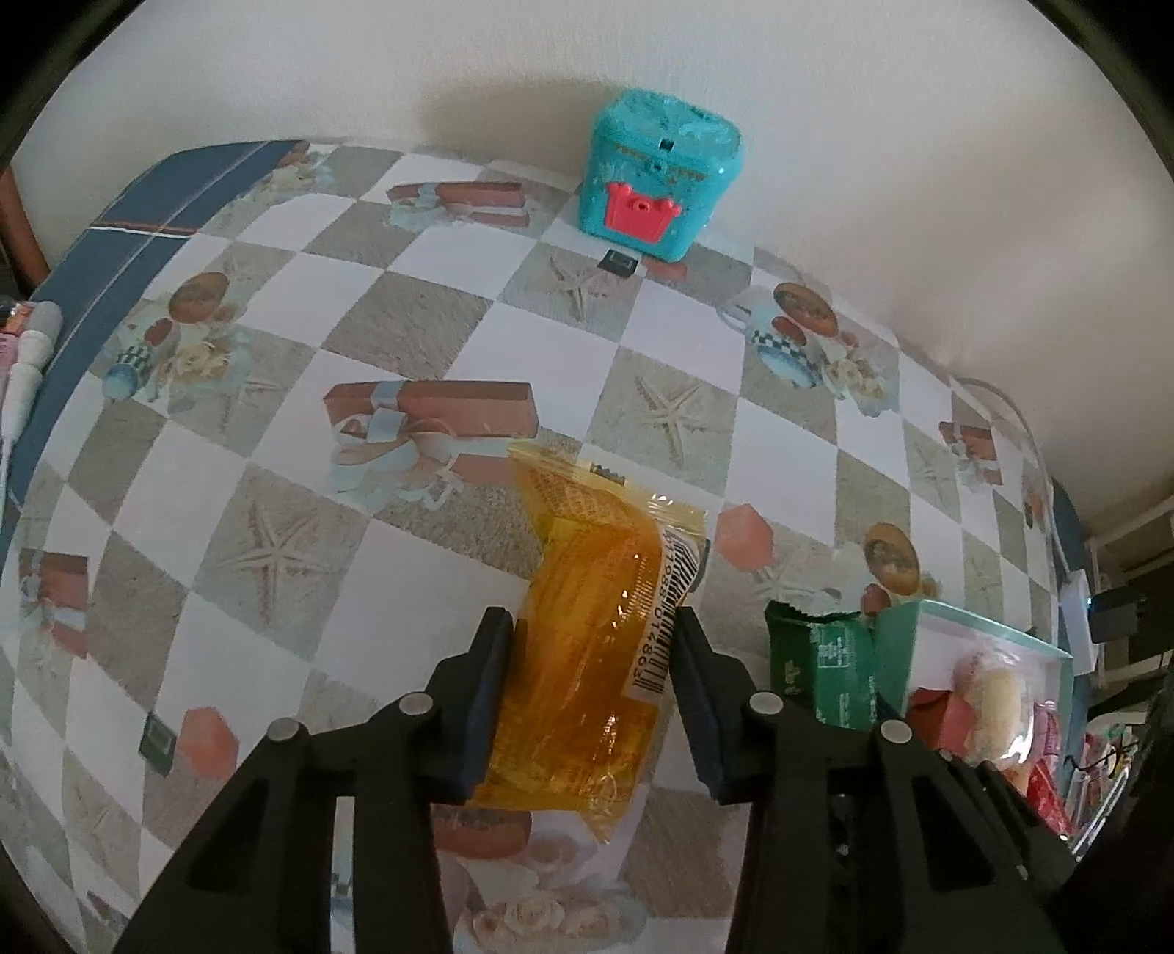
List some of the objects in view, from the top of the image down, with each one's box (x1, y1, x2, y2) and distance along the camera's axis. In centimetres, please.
- teal plastic container: [580, 89, 743, 262]; 17.9 cm
- white teal box: [874, 600, 1073, 737]; 18.9 cm
- green snack package: [765, 601, 876, 730]; 13.2 cm

